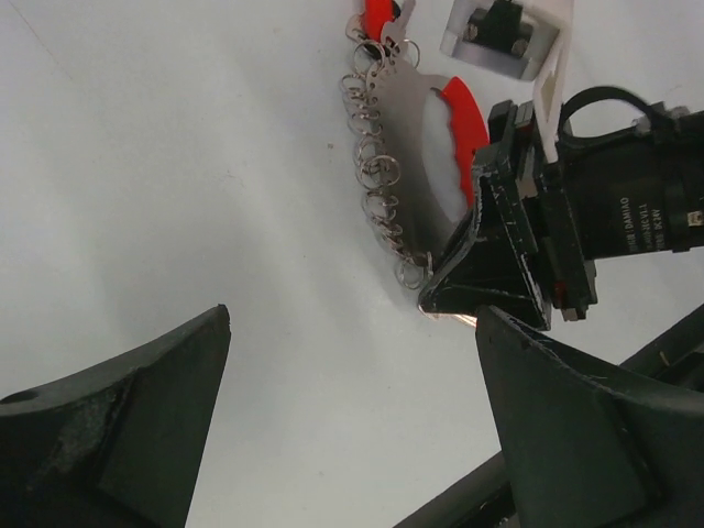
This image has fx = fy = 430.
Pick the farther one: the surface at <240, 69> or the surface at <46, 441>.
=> The surface at <240, 69>
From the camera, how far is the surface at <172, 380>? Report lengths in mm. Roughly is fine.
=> 103 millimetres
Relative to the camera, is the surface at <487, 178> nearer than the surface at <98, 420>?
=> No
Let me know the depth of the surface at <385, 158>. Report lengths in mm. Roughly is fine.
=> 303 millimetres
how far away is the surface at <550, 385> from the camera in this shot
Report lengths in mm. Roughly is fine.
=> 94 millimetres
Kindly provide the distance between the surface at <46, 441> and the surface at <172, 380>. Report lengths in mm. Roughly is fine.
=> 41 millimetres
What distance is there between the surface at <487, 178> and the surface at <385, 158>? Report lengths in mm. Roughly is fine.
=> 134 millimetres
